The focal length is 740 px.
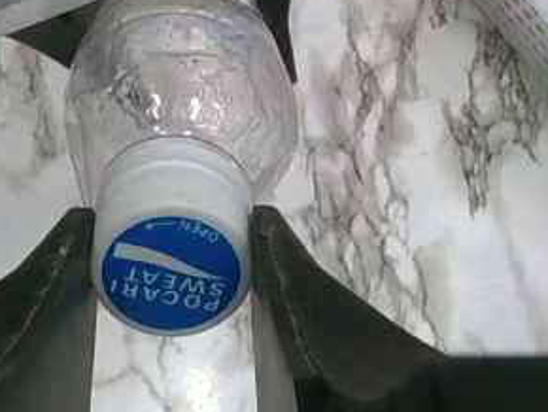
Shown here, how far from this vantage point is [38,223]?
423 millimetres

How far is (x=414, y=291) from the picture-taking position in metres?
0.47

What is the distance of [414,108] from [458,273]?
0.10m

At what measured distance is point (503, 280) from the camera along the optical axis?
1.565ft

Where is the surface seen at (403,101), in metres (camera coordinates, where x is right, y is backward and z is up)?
(0.081, -0.474, 0.067)

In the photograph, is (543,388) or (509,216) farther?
(509,216)

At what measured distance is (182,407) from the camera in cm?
42.7

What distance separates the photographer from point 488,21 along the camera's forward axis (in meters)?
0.49

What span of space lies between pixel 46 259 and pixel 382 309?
1.194 ft

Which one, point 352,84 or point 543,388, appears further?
point 352,84

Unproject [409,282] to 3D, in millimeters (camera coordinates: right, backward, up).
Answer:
(81, -465, -45)

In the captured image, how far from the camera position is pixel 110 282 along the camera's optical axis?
104 millimetres

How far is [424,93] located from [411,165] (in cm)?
4.8

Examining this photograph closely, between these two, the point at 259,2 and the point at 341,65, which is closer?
the point at 259,2

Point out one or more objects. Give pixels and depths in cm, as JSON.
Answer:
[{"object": "blue bottle cap", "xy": [174, 273], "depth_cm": 12.9}]

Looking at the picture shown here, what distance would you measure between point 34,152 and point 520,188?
0.30 metres

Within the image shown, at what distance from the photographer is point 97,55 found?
0.538ft

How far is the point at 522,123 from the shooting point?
0.49 m
